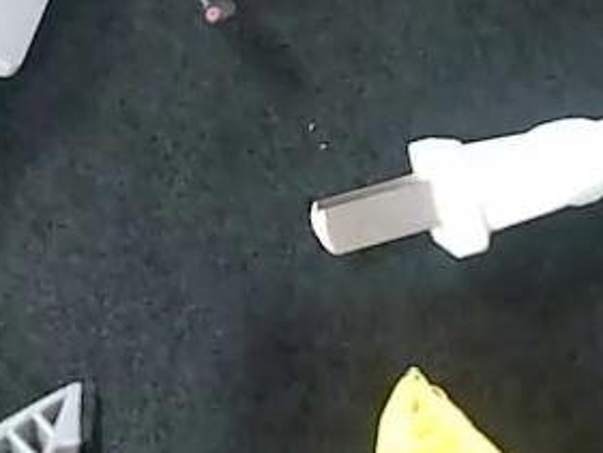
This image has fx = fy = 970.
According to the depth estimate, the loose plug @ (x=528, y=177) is 134 millimetres from the camera.
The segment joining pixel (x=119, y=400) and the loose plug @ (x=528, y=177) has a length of 69 millimetres.
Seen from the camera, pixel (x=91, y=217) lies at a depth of 159 millimetres.
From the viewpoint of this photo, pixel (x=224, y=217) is 155 millimetres away.
